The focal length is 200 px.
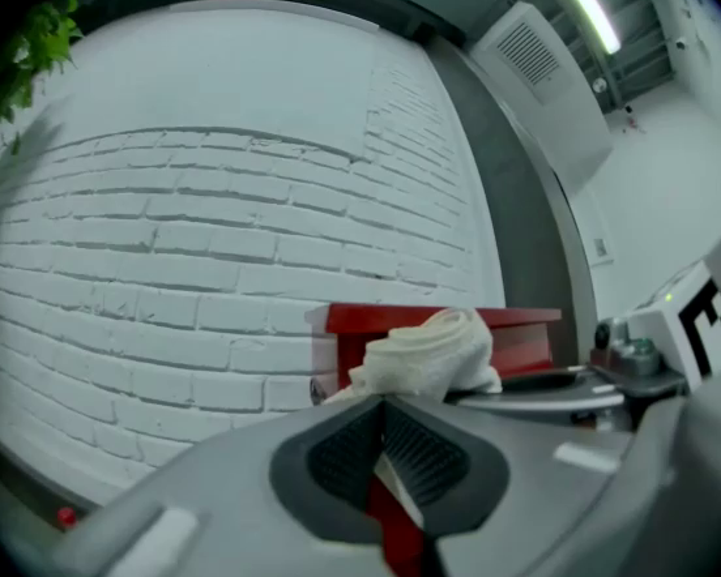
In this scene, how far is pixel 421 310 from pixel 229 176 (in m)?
0.445

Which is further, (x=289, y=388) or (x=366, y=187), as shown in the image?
(x=366, y=187)

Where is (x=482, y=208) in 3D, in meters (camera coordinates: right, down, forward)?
(0.414, -0.281, 0.581)

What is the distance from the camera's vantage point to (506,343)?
17.9 cm

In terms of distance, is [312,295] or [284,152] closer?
[312,295]

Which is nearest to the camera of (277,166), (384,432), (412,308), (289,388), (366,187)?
(384,432)

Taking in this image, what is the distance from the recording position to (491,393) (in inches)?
3.64

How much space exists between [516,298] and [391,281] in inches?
15.07

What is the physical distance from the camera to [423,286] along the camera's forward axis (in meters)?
0.446

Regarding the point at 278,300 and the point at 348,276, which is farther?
the point at 348,276

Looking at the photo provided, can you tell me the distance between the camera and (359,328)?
0.110 meters

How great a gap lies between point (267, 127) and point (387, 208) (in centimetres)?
36.2

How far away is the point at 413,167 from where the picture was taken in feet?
1.746

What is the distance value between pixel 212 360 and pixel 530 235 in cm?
78.3

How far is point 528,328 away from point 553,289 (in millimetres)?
315

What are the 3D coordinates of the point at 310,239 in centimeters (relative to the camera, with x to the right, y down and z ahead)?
(-9.7, -9.5, 37.2)

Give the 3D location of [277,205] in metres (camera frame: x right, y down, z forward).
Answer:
(-0.164, -0.164, 0.361)

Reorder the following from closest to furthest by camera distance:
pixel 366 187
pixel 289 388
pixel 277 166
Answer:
1. pixel 289 388
2. pixel 277 166
3. pixel 366 187

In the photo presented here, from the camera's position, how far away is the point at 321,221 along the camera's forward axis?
0.388m

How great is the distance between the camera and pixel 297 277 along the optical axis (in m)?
0.347

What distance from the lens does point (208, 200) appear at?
0.312 meters

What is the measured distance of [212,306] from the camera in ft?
0.933

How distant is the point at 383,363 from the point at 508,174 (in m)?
0.746
